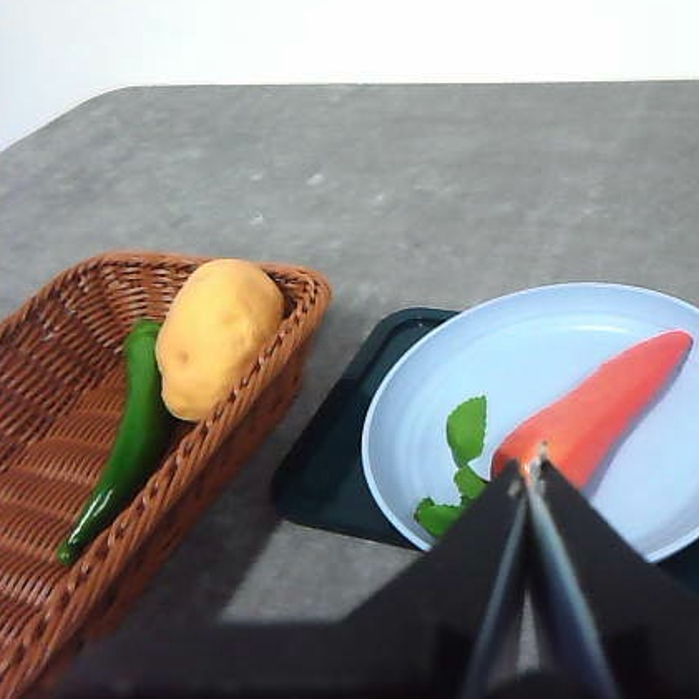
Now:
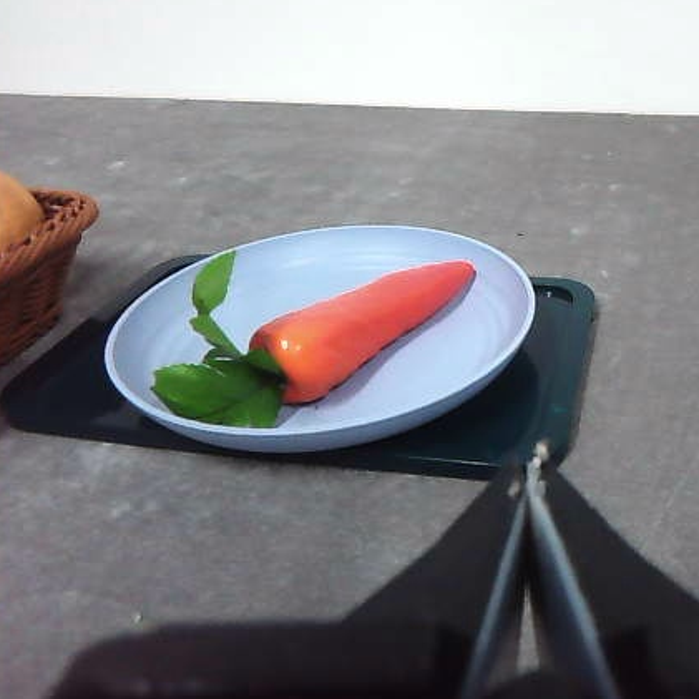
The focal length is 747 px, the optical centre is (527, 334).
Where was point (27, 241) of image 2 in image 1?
[279, 341]
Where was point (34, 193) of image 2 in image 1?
[270, 274]
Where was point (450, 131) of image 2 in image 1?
[634, 116]
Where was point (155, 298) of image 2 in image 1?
[393, 383]
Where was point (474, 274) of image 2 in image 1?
[690, 345]
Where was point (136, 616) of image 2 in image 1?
out of view
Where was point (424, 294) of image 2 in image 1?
[646, 381]
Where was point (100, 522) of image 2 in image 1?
hidden
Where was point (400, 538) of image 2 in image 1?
hidden
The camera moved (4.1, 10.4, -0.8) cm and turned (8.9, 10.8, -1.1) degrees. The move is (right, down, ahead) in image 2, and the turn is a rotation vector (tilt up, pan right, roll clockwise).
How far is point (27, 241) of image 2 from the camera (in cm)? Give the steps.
Same point in image 1: (279, 341)
Lens distortion: small
With the camera's turn undone = (279, 341) rotated by (-8.9, -10.8, 1.1) degrees = (104, 458)
Shift in y = 458 − 241 = 217 px
Pixels from centre = 458 − 334 = 124 px
Depth = (focal length × move down − pixels from centre × move ahead) ÷ shift = (747 × 10.4 − 124 × (-0.8)) ÷ 217 = (7768.8 − (-99.2)) ÷ 217 = 7868 ÷ 217 = 36.3 cm
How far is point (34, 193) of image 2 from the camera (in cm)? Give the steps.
Same point in image 1: (270, 274)
Lens distortion: small
With the camera's turn undone = (270, 274) rotated by (-8.9, -10.8, 1.1) degrees = (100, 384)
Shift in y = 384 − 193 = 191 px
Pixels from centre = 384 − 334 = 50 px
Depth = (focal length × move down − pixels from centre × move ahead) ÷ shift = (747 × 10.4 − 50 × (-0.8)) ÷ 191 = (7768.8 − (-40)) ÷ 191 = 7808.8 ÷ 191 = 40.9 cm
